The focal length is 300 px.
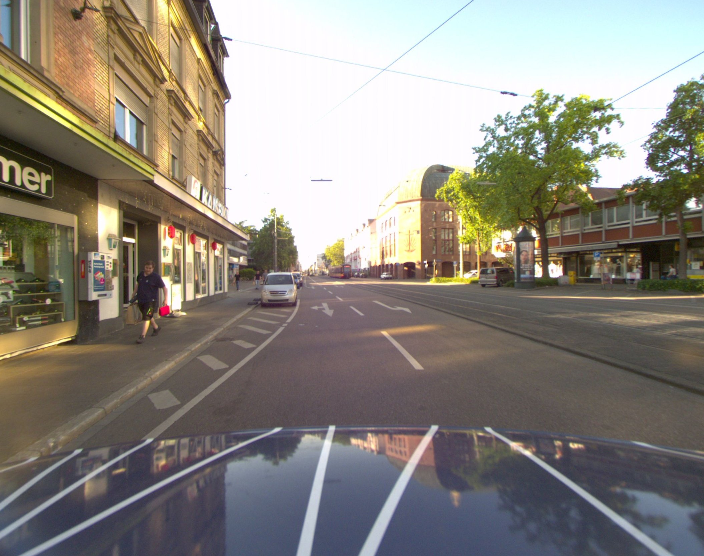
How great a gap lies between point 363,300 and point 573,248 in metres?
28.0

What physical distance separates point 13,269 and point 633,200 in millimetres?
33758

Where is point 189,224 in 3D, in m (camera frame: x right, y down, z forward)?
(-6.61, -2.18, 11.86)

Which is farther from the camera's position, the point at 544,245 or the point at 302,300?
the point at 544,245

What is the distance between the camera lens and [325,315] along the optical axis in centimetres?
1178

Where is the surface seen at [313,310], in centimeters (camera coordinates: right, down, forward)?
(-173, 143, 1330)

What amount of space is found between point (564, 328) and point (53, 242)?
12.0 m

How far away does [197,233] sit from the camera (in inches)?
523

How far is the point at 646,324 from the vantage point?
29.7 ft

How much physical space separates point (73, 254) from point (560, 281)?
33.6m

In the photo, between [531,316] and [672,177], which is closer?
[531,316]

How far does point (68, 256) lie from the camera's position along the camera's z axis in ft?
18.8

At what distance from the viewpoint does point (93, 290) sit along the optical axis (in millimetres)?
6082

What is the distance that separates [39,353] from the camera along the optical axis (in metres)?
5.16

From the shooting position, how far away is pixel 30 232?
6010 mm

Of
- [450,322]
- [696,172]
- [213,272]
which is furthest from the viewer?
[696,172]

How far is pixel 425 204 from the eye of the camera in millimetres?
61827

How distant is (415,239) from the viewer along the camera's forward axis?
204 feet

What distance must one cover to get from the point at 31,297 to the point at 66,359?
167 cm

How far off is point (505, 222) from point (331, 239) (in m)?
28.3

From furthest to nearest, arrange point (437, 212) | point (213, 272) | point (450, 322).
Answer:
point (437, 212) > point (213, 272) > point (450, 322)

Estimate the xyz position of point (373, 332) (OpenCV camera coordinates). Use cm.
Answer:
(57, 148, 836)

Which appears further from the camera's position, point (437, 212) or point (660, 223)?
point (437, 212)
